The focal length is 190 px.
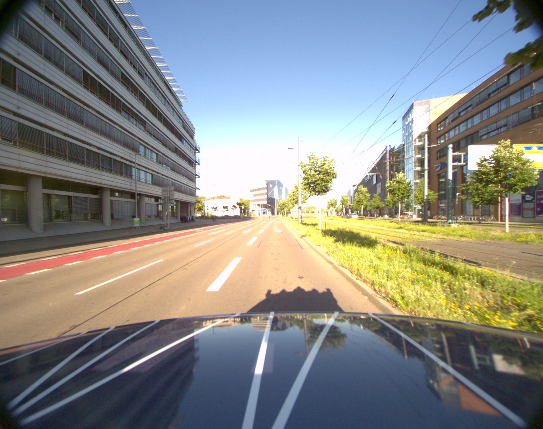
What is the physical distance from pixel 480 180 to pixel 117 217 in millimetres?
33036

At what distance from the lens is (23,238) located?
473 inches

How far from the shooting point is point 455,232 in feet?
46.0

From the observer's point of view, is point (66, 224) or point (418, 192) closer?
point (66, 224)

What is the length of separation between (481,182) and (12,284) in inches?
955

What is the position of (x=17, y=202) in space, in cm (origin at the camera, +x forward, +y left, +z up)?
(1259, 1682, 93)

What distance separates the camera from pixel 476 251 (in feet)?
27.3

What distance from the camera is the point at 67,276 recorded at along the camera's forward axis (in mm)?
5789

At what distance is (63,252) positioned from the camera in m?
10.0

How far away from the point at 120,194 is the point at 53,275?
19.6m

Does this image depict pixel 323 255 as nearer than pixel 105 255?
Yes

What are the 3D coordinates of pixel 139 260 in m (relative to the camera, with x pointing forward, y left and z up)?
(7.63, 5.33, -1.75)

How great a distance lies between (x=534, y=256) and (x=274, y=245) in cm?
1028

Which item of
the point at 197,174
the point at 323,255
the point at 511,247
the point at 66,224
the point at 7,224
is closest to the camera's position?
the point at 323,255

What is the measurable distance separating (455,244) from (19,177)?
2654cm

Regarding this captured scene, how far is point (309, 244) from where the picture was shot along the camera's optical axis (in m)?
9.12

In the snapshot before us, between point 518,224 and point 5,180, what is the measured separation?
46714mm

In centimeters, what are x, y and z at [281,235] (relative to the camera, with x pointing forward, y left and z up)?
(1443, -67, -140)

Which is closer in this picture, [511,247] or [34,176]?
[511,247]

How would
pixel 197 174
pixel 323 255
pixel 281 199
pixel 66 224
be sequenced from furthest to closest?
pixel 281 199 → pixel 197 174 → pixel 66 224 → pixel 323 255

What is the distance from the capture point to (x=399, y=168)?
62687mm

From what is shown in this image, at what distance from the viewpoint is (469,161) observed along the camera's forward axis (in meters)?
16.6

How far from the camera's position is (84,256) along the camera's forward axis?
887 cm
